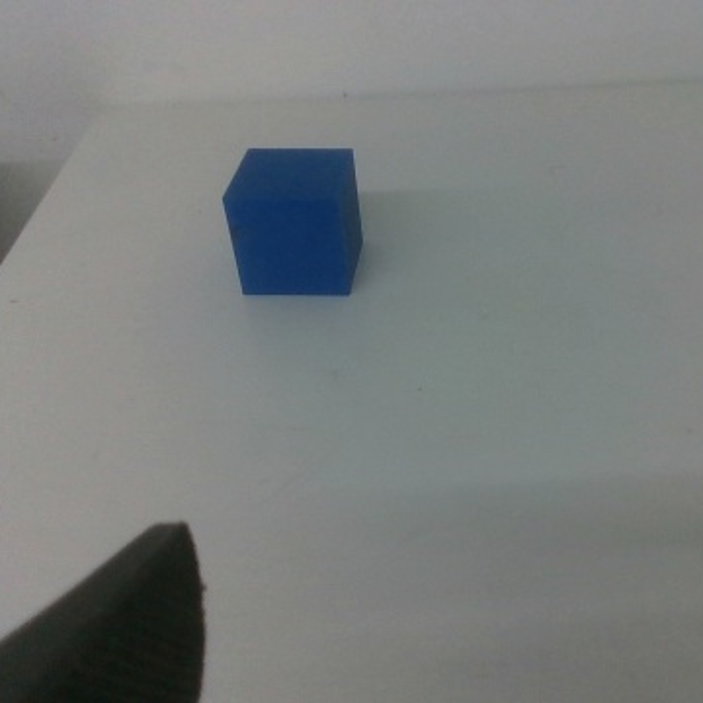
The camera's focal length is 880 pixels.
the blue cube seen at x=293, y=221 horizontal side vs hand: left
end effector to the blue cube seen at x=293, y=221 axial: 0.265 meters
